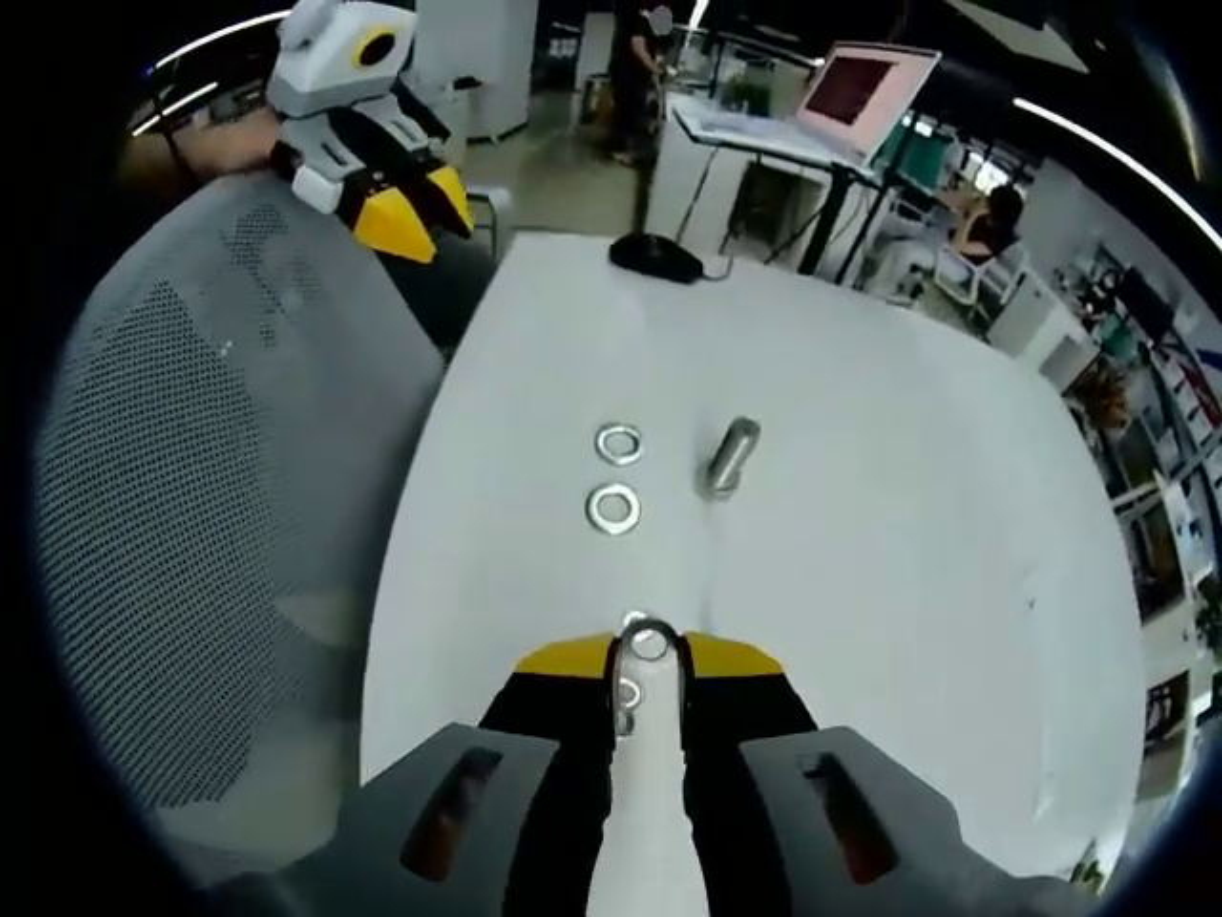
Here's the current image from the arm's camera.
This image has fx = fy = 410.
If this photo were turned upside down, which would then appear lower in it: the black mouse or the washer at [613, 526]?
the black mouse
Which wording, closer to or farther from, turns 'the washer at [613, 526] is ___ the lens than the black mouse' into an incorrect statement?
farther from
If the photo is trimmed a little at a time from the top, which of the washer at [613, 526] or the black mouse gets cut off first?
the black mouse
